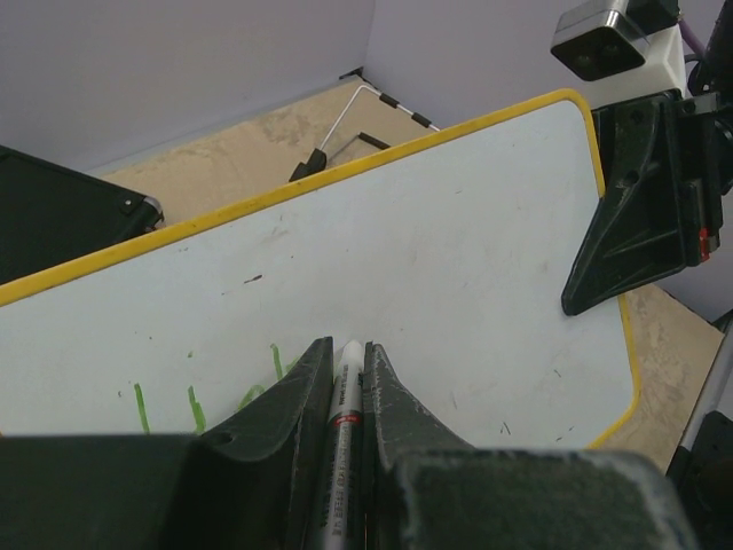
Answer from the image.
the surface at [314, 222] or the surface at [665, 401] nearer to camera The surface at [314, 222] is closer.
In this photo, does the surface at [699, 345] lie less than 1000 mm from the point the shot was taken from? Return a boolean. true
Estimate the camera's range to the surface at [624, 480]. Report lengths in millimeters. Roughly 35 mm from the viewpoint.
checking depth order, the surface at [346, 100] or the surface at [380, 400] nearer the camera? The nearer one is the surface at [380, 400].
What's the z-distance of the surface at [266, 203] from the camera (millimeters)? Around 167 mm.
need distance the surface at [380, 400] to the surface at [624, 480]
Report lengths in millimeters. Somewhere around 66 mm.
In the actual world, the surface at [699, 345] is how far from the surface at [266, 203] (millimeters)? Looks like 638 mm.
